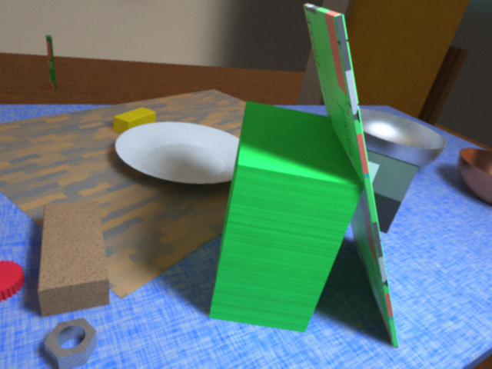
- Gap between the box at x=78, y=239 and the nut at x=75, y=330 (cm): 1.7
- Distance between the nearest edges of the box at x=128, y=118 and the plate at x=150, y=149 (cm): 1.7
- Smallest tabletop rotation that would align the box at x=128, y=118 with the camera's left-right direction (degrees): 67
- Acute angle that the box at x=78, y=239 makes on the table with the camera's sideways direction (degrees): 66
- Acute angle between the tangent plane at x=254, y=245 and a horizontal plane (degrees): 90
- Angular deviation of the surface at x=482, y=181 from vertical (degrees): 20
